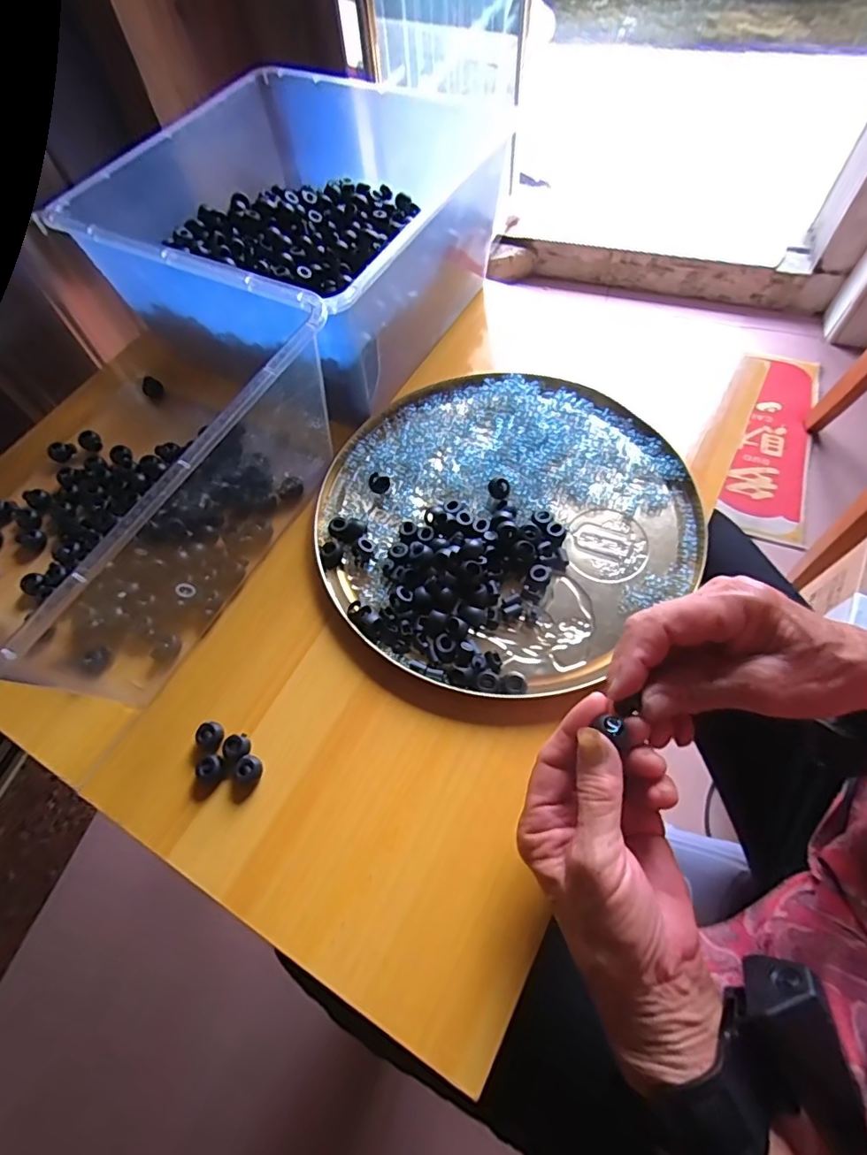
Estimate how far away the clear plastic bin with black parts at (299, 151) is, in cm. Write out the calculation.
Opposite edges: (65, 192), (411, 376)
Real size ≈ 36.2 cm
Apparent size = √((411 - 65)² + (376 - 192)²) = 392 px
Focal length ≈ 530 px
Depth = focal length · real size / apparent size = 530 · 36.2 / 392 = 48.9 cm
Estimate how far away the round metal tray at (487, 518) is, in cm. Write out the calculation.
Opposite edges: (313, 535), (707, 535)
Real size ≈ 31.4 cm
Apparent size = 707 - 313 = 394 px
Depth = focal length · real size / apparent size = 530 · 31.4 / 394 = 42.2 cm
